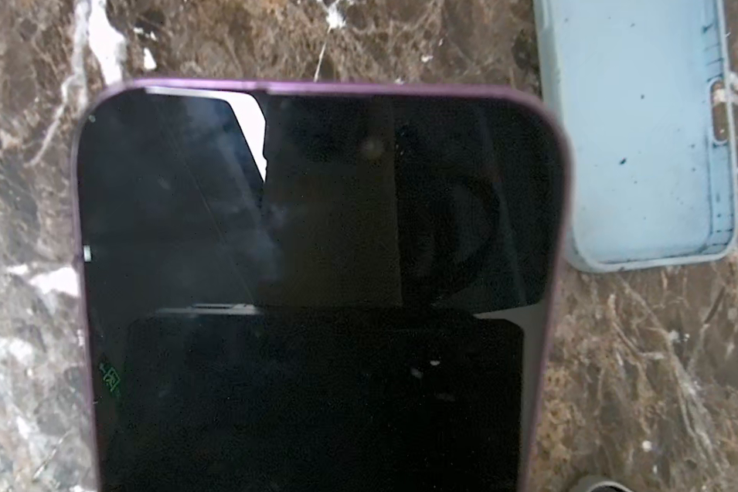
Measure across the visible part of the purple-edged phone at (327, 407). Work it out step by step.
Actual span ≈ 6.8 cm
Edge pixels: (94, 407), (535, 407)
Span in pixels = 535 − 94 = 441 px
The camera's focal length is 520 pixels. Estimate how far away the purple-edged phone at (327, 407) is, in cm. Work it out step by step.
Distance from the camera = focal length × actual span / span in pixels = 520 × 6.8 / 441 = 8.0 cm
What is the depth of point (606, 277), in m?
0.190
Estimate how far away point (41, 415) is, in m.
0.141
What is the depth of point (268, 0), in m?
0.162
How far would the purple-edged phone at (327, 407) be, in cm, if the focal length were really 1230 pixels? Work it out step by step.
Distance from the camera = focal length × actual span / span in pixels = 1230 × 6.8 / 441 = 19.0 cm
